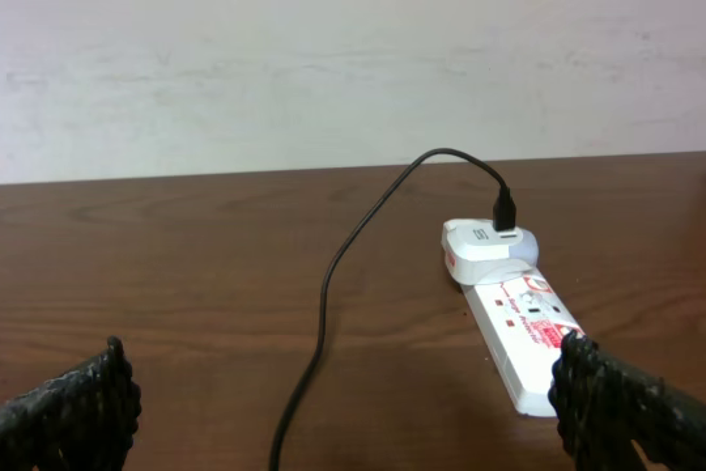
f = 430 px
**What advance is still needed to bring the fingertips level with the socket at (518, 312)? Don't use digits.**
one hundred eighty-four millimetres

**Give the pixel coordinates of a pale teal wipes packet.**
not in the image

